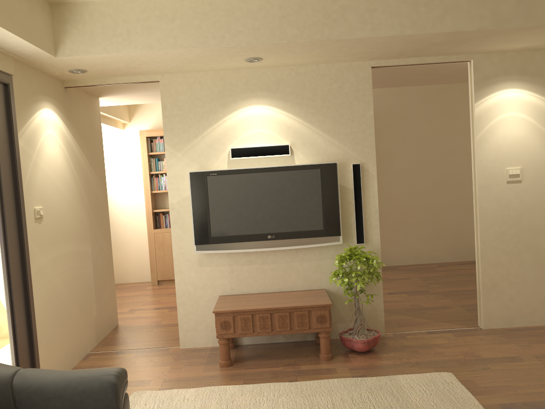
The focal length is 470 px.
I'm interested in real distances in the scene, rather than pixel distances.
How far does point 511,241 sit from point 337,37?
256 cm

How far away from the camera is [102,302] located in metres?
5.04

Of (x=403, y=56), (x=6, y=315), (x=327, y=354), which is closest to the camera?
(x=6, y=315)

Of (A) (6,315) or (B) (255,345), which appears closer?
(A) (6,315)

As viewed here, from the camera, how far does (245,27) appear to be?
141 inches

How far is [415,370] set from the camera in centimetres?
370

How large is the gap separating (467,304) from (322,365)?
2.32 meters

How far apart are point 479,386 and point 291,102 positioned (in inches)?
110

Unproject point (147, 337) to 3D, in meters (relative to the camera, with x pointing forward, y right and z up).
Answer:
(4.92, -1.31, -1.39)

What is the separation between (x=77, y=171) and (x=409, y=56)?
3.33 meters

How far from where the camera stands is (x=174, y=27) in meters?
3.58

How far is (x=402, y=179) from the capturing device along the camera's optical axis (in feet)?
25.2

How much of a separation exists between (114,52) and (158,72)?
0.72 meters

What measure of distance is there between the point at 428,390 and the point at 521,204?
2125 millimetres

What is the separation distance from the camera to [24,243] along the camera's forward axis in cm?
354

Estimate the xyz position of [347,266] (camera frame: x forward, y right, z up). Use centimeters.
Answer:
(449, 72, -59)

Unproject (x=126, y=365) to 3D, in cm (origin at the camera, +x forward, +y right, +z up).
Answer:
(420, -129, -143)

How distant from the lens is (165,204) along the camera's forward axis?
770cm

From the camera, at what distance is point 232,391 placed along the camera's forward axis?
3542 mm

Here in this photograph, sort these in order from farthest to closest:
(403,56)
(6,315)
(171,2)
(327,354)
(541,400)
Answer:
(403,56) > (327,354) > (171,2) > (6,315) > (541,400)

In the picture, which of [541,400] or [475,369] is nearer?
[541,400]

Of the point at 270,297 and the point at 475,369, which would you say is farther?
the point at 270,297

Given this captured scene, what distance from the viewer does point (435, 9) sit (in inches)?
141
